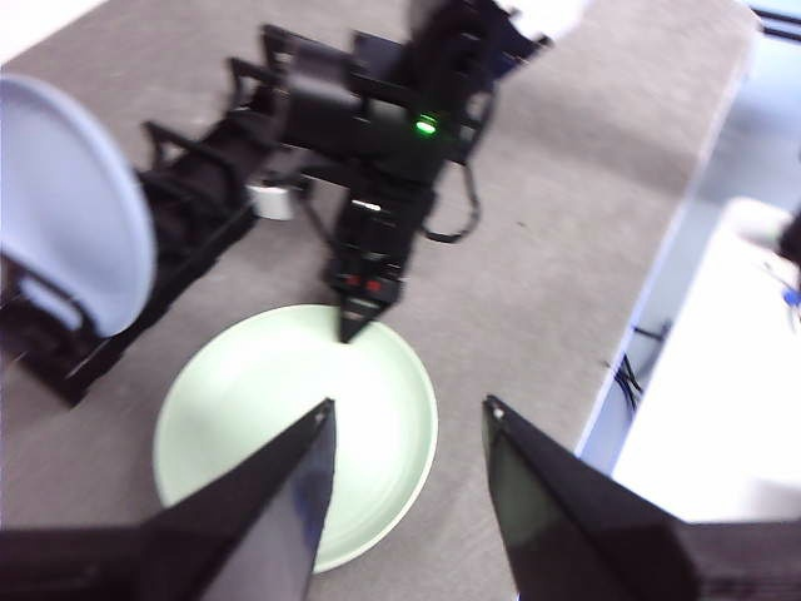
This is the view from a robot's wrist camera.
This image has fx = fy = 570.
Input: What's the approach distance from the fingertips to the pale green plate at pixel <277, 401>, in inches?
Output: 10.9 inches
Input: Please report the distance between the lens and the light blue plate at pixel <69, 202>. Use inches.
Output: 17.3 inches
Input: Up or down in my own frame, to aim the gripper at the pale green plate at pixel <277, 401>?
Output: down
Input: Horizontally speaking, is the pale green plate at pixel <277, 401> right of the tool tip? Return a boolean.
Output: false
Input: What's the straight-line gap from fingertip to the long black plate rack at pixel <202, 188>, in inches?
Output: 17.0 inches
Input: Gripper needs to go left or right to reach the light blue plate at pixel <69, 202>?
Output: left
